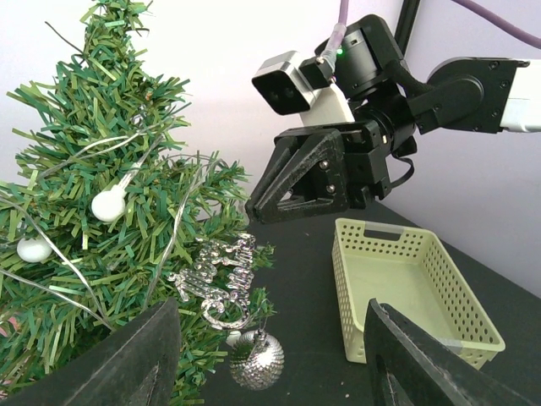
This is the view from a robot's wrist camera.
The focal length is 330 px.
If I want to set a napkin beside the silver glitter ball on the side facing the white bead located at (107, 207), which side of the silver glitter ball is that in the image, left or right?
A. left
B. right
A.

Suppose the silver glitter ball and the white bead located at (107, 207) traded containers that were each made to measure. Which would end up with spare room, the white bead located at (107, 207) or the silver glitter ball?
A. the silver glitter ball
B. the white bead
B.

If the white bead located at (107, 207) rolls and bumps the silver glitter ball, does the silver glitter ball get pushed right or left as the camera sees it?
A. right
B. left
A.

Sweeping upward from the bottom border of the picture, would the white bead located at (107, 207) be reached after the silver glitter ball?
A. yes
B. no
A.

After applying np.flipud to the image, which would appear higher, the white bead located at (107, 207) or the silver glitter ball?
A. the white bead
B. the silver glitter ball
B.

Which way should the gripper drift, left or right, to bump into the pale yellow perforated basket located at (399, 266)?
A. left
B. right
B.

